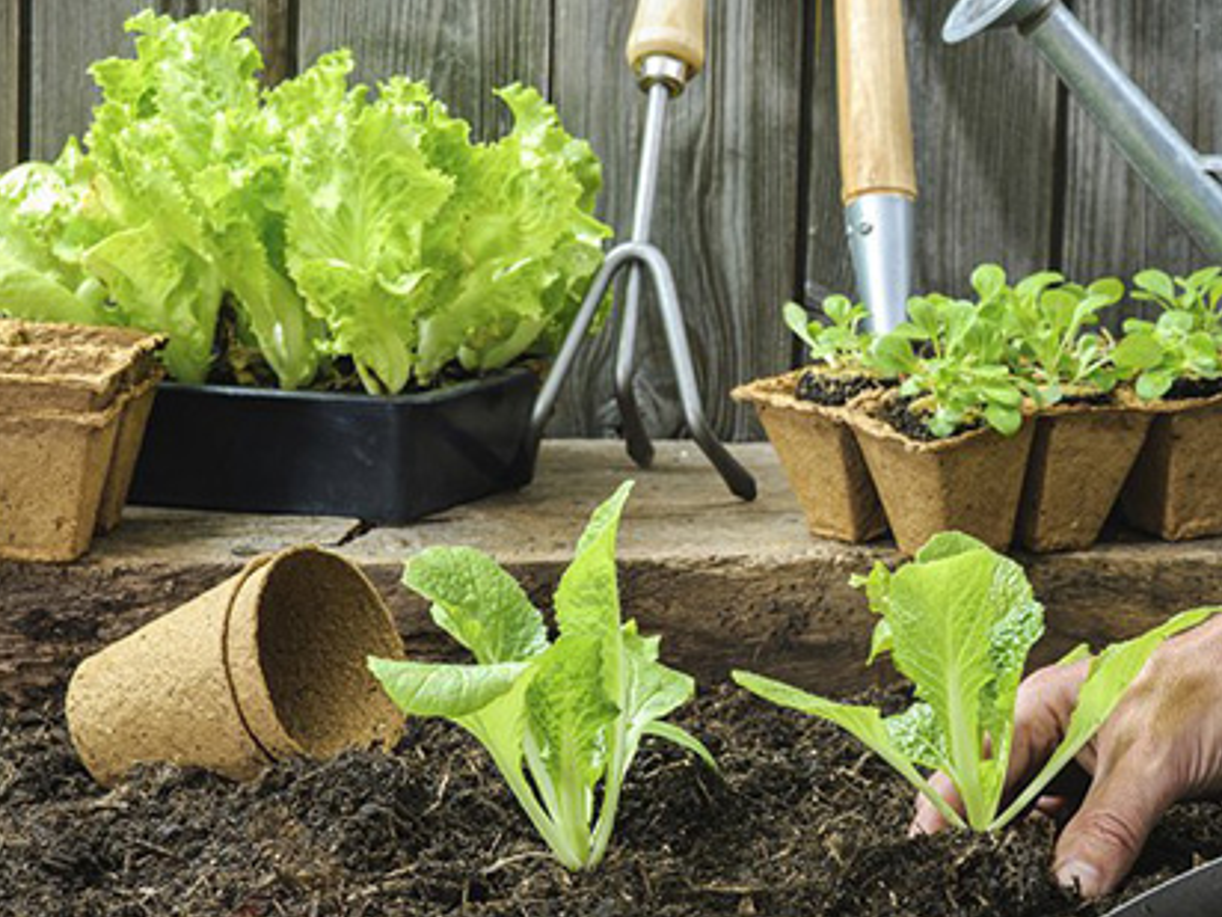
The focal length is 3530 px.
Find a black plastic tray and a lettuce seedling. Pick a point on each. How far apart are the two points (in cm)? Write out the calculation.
Black plastic tray: at (339, 449), depth ~ 133.2 cm
Lettuce seedling: at (968, 678), depth ~ 109.5 cm
Gap in the image plane ~ 24.4 cm
Depth gap = 133.2 - 109.5 = 23.7 cm
Distance = sqrt(gap in the image plane**2 + depth gap**2) = sqrt(24.4**2 + 23.7**2) = 34.0 cm
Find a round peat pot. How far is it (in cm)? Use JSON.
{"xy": [244, 675], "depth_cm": 114.4}
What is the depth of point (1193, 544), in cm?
136.1
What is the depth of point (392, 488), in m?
1.333
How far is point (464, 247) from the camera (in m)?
1.351
